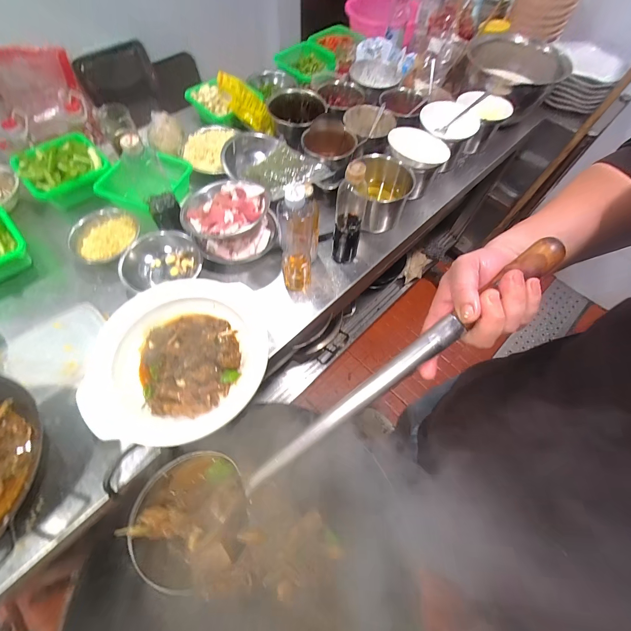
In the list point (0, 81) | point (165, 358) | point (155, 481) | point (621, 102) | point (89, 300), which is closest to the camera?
point (155, 481)

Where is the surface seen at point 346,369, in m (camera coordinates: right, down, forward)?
(0.148, 0.260, 1.492)

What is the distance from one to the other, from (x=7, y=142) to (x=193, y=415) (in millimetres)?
2043

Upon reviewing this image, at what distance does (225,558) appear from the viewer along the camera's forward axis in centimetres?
31.5

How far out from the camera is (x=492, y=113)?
0.848m

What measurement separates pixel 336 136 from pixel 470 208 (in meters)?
0.982

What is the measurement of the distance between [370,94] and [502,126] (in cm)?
39.0

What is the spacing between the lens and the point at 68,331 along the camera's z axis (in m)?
0.616

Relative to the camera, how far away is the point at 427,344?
29.7 cm

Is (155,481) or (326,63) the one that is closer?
(155,481)

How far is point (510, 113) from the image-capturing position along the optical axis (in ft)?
2.842

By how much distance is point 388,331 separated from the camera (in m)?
1.595

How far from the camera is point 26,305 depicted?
64.1cm

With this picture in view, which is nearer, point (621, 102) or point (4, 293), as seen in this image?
point (4, 293)

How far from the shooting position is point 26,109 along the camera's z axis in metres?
1.565

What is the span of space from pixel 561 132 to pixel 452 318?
137.2 centimetres

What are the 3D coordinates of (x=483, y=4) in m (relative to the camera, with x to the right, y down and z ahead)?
(0.601, -1.113, 1.108)

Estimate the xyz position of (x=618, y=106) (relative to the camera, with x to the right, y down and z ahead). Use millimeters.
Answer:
(1138, -786, 1164)

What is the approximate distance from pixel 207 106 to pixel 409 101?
1.951 feet

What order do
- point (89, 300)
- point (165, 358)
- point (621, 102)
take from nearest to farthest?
point (165, 358)
point (89, 300)
point (621, 102)

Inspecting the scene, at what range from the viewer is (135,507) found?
33.9 cm

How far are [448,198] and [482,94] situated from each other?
32.0cm
